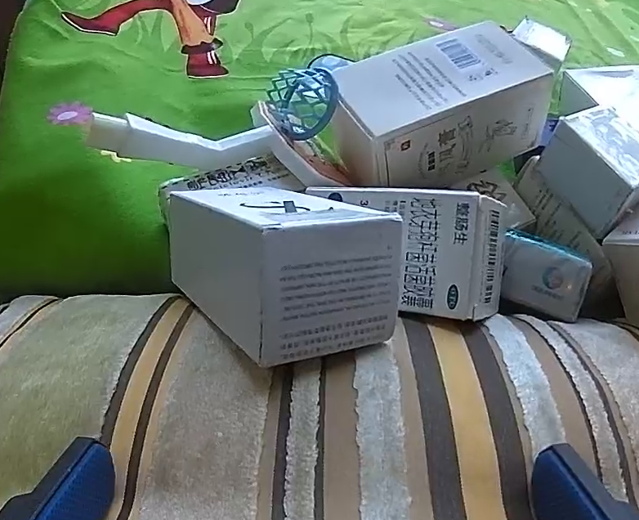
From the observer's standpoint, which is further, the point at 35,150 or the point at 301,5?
the point at 301,5

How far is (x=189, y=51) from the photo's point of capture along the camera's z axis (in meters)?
0.315

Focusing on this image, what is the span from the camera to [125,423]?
116mm

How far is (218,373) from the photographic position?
130 mm

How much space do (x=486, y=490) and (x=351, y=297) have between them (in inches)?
2.28

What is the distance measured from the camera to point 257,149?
0.217m

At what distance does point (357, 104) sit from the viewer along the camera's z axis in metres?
0.201

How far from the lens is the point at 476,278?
0.502 ft

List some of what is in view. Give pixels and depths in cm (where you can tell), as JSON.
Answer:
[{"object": "white box", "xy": [286, 271], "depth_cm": 11.7}, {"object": "teal mesh ball", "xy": [306, 100]}]

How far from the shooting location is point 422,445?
10.8 cm

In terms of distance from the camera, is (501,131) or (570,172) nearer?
(570,172)

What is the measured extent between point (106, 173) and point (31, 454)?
0.140 m

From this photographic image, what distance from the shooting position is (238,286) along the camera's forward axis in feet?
0.413

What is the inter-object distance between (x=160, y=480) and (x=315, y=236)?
6.7 cm

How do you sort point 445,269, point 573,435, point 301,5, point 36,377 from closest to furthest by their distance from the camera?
1. point 573,435
2. point 36,377
3. point 445,269
4. point 301,5

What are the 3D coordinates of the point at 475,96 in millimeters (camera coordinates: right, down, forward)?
(64, -69, 196)

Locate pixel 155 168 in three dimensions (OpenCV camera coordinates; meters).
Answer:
(-0.076, -0.043, 0.225)

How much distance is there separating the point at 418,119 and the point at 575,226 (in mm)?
85
